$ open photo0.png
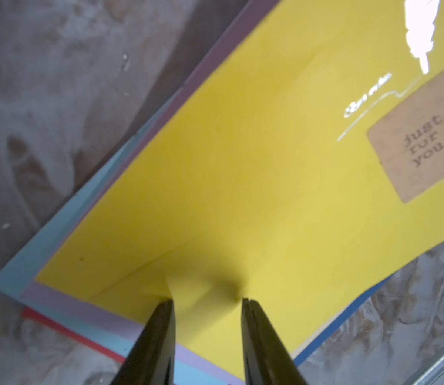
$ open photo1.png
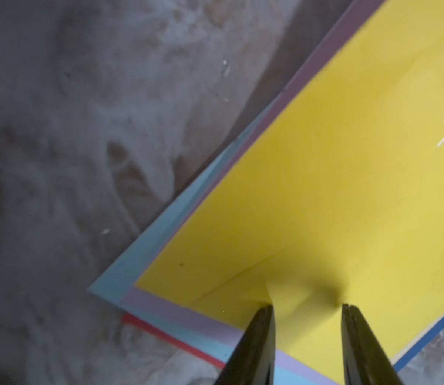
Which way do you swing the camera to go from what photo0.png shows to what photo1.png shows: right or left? left
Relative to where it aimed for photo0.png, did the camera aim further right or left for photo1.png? left
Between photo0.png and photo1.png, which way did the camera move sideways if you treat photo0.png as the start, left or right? left
